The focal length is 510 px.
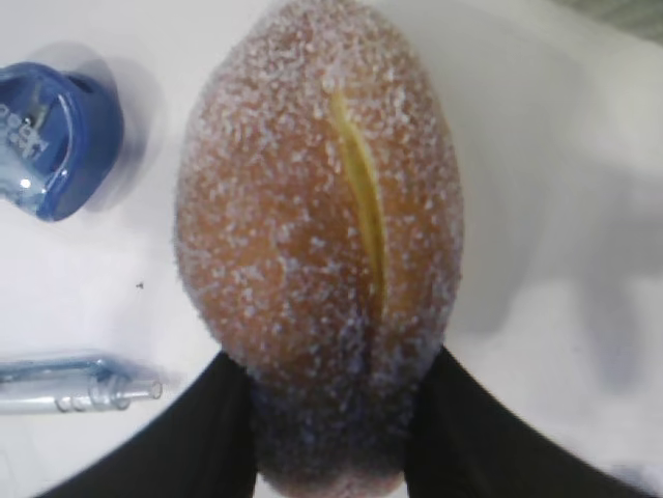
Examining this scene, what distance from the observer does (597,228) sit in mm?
132

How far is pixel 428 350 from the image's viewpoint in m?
0.09

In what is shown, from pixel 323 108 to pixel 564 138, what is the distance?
74 millimetres

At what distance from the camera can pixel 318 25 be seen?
0.297ft

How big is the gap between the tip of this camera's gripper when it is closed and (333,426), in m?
0.04

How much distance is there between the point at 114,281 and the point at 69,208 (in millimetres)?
26

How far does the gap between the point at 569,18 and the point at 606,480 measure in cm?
10.6

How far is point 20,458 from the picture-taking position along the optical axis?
170 mm

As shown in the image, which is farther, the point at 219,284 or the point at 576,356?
the point at 576,356

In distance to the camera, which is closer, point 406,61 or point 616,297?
point 406,61

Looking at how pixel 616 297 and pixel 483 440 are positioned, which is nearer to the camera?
pixel 483 440

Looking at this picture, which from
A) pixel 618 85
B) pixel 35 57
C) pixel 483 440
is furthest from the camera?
pixel 35 57

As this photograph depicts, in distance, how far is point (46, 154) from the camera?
13.4 cm

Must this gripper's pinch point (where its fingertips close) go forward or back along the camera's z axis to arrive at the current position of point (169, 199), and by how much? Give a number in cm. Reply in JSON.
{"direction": "forward", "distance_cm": 2.8}

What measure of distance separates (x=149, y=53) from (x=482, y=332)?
0.12 m

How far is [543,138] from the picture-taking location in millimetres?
130

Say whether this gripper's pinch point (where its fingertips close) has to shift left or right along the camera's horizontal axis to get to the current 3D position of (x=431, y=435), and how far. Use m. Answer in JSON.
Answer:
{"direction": "right", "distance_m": 0.017}

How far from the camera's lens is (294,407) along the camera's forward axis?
0.09 metres

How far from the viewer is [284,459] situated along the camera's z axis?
0.09m

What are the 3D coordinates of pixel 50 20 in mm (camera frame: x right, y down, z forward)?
(-81, -60, 147)

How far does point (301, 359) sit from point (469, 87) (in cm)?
8.5

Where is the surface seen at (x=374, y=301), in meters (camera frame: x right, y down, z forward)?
(0.007, 0.012, 0.084)

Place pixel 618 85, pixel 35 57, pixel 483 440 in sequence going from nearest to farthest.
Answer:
pixel 483 440, pixel 618 85, pixel 35 57

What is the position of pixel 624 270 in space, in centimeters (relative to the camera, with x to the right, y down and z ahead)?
(7.5, 1.1, 13.2)

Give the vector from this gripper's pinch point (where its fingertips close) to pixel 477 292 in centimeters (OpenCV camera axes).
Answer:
(4.0, -0.8, 1.8)

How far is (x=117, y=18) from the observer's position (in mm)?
144

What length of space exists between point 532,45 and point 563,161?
3.0cm
